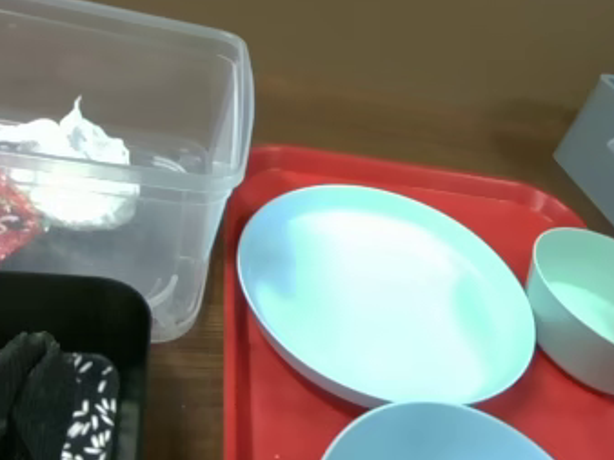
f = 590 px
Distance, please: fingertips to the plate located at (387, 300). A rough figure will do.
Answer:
About 28 centimeters straight-line.
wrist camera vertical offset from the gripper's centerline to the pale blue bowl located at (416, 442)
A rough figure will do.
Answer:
Roughly 15 centimeters down.
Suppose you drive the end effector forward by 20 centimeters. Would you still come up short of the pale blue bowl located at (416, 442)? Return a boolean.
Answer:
false
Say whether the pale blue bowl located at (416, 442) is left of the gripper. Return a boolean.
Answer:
false
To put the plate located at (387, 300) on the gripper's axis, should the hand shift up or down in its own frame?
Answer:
You'd move down.
